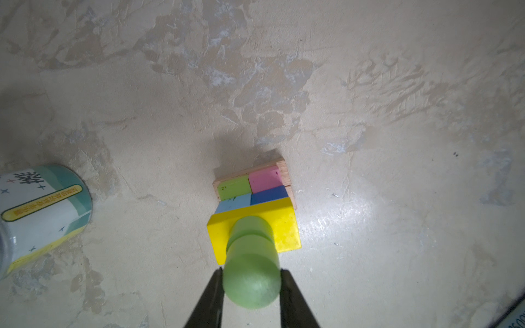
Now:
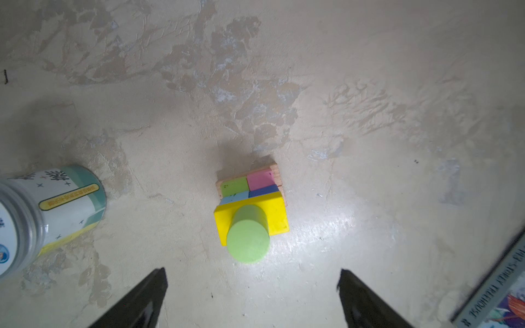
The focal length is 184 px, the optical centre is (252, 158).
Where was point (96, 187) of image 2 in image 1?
[78, 188]
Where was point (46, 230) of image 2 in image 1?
[13, 242]
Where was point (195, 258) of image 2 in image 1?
[194, 265]
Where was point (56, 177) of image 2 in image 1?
[27, 180]
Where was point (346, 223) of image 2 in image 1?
[366, 227]
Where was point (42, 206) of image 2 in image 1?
[6, 216]
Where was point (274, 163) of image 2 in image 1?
[281, 159]
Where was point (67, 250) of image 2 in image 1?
[55, 256]
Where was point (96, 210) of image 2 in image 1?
[79, 214]
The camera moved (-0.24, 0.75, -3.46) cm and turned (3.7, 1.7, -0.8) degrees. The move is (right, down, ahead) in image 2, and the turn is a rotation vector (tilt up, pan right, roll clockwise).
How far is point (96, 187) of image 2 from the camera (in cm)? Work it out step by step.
Same point in image 1: (78, 188)
Lens distortion: small
Corrected for the turn = (78, 188) rotated by (-3.7, -1.7, 0.8) degrees = (65, 199)
Shift in x = 65 - 96 = -31 px
Pixels from centre = 65 - 252 = -187 px
Depth = (focal length * move right - pixels from centre * move ahead) / shift = (184 * (-0.24) - (-187) * (-3.46)) / (-31) = (-44.16 - 647.02) / (-31) = -691.18 / (-31) = 22.3 cm
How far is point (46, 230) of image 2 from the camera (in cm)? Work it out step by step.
Same point in image 1: (13, 242)
Lens distortion: small
Corrected for the turn = (13, 242) rotated by (-3.7, -1.7, 0.8) degrees = (-12, 257)
Shift in x = -12 - 46 = -58 px
Pixels from centre = -12 - 252 = -264 px
Depth = (focal length * move right - pixels from centre * move ahead) / shift = (184 * (-0.24) - (-264) * (-3.46)) / (-58) = (-44.16 - 913.44) / (-58) = -957.6 / (-58) = 16.5 cm
